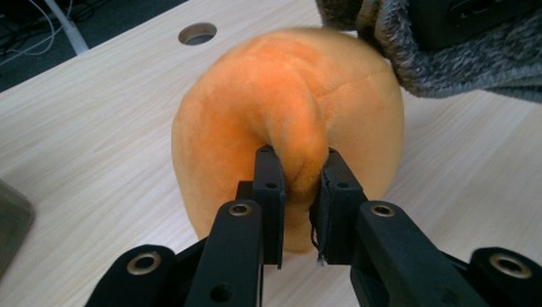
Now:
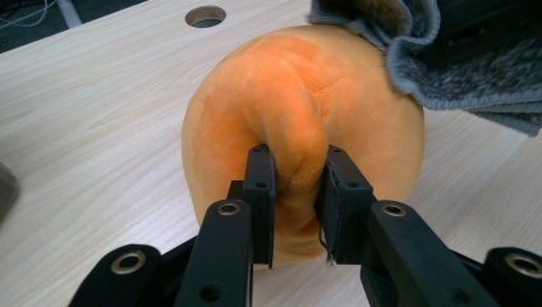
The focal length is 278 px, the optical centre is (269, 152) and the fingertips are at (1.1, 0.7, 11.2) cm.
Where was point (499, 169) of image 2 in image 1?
[490, 158]
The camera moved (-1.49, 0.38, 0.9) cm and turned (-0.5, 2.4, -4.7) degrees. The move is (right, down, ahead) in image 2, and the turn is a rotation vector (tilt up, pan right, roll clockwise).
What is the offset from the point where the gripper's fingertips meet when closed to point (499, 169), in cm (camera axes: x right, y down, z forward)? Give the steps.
In image 1: (490, 158)
Lens distortion: small
With the camera's turn undone = (490, 158) rotated by (0.5, -2.4, 4.7) degrees = (470, 172)
Shift in x = 470 - 499 = -29 px
Pixels from centre = 470 - 269 = 201 px
Depth = (focal length × move right - pixels from centre × move ahead) / shift = (278 × (-1.49) - 201 × 0.9) / (-29) = (-414.22 - 180.9) / (-29) = -595.12 / (-29) = 20.5 cm
Right of the camera = (x - centre x) × depth / focal length = (499 - 269) × 20.5 / 278 = 17.0 cm
Down from the camera = (y - centre y) × depth / focal length = (169 - 152) × 20.5 / 278 = 1.3 cm
From the fingertips = (right, down, depth) - fingertips = (17.0, 1.3, 20.5) - (1.1, 0.7, 11.2) = (15.9, 0.6, 9.3) cm
Is that point where the fingertips would close? no
